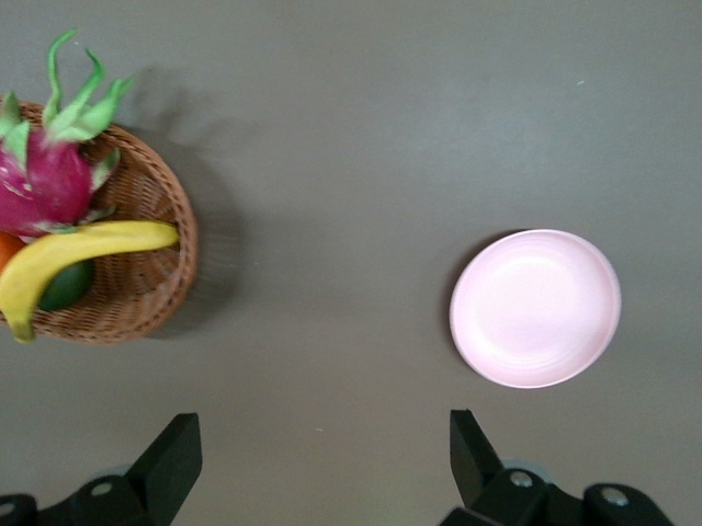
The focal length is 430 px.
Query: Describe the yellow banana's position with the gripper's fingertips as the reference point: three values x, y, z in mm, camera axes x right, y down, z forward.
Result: [-309, -57, 256]
